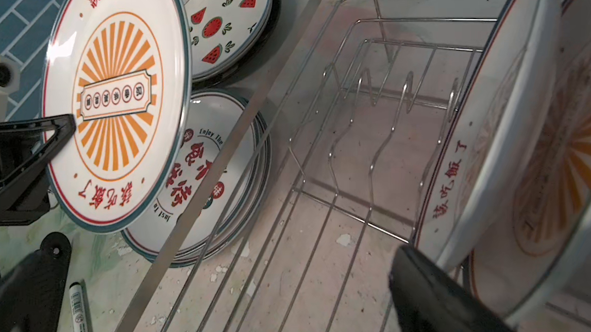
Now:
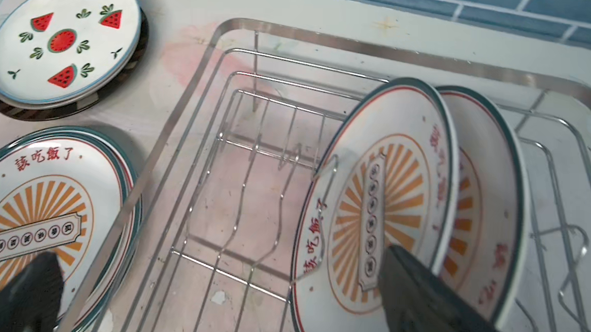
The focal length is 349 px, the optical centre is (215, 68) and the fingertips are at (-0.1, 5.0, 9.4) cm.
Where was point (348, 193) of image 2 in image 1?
[485, 126]
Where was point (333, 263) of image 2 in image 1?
[462, 203]
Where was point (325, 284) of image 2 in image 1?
[450, 226]
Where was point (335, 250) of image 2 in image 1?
[467, 190]
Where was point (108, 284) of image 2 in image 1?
[243, 214]
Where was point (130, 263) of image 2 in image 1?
[264, 202]
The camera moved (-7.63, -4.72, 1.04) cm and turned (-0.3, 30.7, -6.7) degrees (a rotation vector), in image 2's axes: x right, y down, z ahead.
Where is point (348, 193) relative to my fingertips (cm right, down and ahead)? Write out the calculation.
In image 1: (485, 126)
Lens distortion: small
Corrected for the turn = (485, 126) rotated by (0.3, -30.7, 6.7) degrees = (252, 128)
Parallax in x = 252 − 348 = -96 px
Pixels from centre = 252 − 215 = 37 px
Depth = (focal length × move right − pixels from centre × move ahead) ÷ parallax = (349 × (-7.63) − 37 × 1.04) ÷ (-96) = (-2662.87 − 38.48) ÷ (-96) = -2701.35 ÷ (-96) = 28.1 cm
Right of the camera ≈ 10.7 cm
Down from the camera ≈ 9.4 cm
From the fingertips = (right, down, depth) − fingertips = (10.7, 9.4, 28.1) − (-0.1, 5.0, 9.4) = (10.8, 4.4, 18.7) cm
Between the fingers? no
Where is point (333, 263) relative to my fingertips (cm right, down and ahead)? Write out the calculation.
In image 1: (462, 203)
Lens distortion: small
Corrected for the turn = (462, 203) rotated by (0.3, -30.7, 6.7) degrees = (230, 191)
Parallax in x = 230 − 333 = -103 px
Pixels from centre = 230 − 215 = 15 px
Depth = (focal length × move right − pixels from centre × move ahead) ÷ parallax = (349 × (-7.63) − 15 × 1.04) ÷ (-103) = (-2662.87 − 15.6) ÷ (-103) = -2678.47 ÷ (-103) = 26.0 cm
Right of the camera ≈ 8.8 cm
Down from the camera ≈ 13.6 cm
From the fingertips = (right, down, depth) − fingertips = (8.8, 13.6, 26.0) − (-0.1, 5.0, 9.4) = (8.9, 8.6, 16.6) cm
Between the fingers? no
